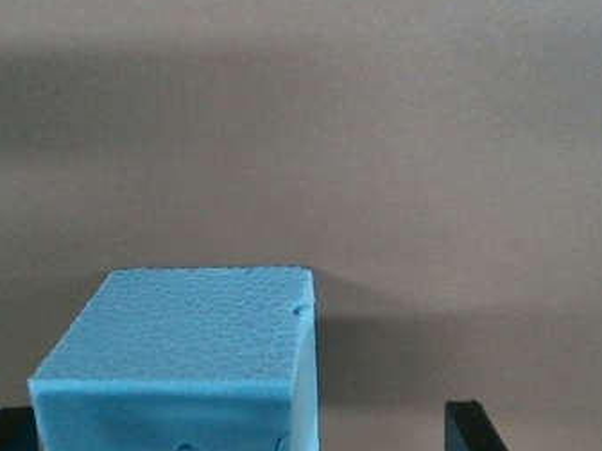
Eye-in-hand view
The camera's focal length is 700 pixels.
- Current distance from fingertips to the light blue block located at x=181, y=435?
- 0.036 m
